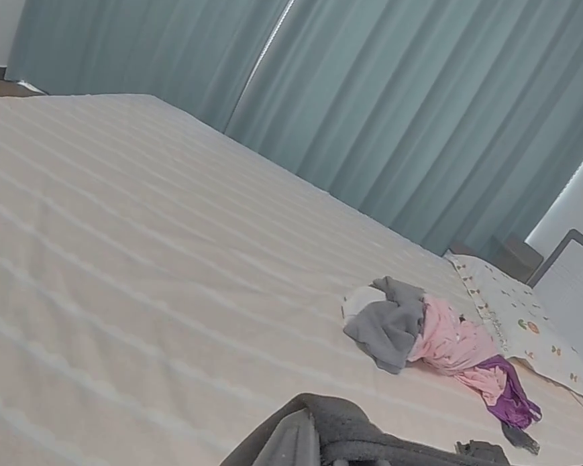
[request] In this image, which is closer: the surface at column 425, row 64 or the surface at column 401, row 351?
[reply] The surface at column 401, row 351
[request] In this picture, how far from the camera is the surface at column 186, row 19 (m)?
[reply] 1.56 m
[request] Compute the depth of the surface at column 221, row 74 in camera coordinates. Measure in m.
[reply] 1.63 m
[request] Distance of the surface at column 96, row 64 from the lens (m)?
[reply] 1.72 m
